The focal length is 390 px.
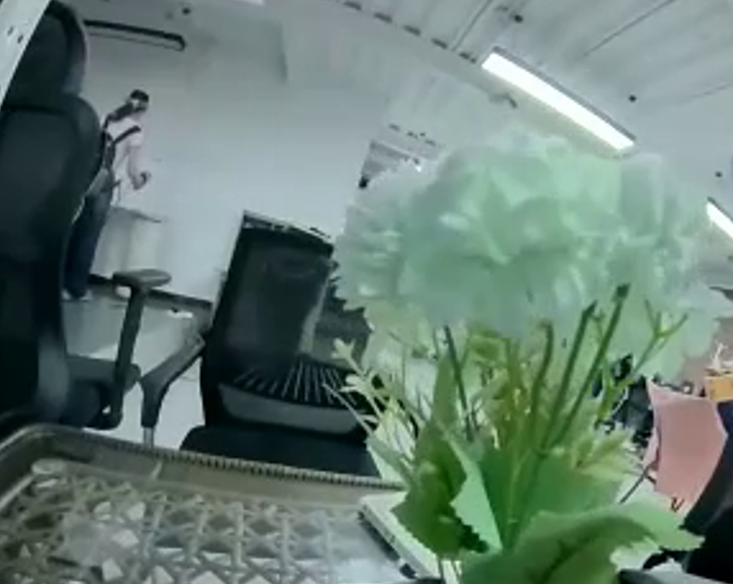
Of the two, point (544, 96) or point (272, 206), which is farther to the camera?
point (272, 206)

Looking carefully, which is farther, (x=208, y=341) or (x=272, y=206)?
(x=272, y=206)

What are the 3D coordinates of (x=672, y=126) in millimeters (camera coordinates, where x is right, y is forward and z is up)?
(2201, 2403, 1464)

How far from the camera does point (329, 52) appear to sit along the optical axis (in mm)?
3597

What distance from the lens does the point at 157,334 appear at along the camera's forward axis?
10.032 feet

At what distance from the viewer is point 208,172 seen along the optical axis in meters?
3.863

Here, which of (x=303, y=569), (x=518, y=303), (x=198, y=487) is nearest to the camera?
(x=518, y=303)

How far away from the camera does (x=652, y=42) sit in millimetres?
1857

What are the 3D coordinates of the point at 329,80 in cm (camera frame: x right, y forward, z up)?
(-45.8, 397.7, 208.3)

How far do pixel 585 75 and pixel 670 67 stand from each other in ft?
2.100

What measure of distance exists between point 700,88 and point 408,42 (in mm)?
2137

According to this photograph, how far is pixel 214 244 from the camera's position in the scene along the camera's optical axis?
153.92 inches

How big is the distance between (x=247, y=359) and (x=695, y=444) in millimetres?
1950

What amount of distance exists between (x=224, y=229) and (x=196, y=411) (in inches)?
78.19

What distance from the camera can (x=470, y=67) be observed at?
118.32 inches

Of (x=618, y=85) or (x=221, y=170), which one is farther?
(x=221, y=170)

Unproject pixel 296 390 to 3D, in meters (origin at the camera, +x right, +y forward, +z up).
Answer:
(-0.192, 1.047, -0.251)

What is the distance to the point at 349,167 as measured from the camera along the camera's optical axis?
4114 mm

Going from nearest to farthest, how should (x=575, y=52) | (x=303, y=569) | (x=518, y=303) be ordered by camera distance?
(x=518, y=303)
(x=303, y=569)
(x=575, y=52)

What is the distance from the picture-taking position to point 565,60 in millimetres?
2461

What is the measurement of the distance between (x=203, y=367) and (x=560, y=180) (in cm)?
104.4

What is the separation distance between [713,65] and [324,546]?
117.33 inches

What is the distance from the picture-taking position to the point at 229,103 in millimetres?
3840
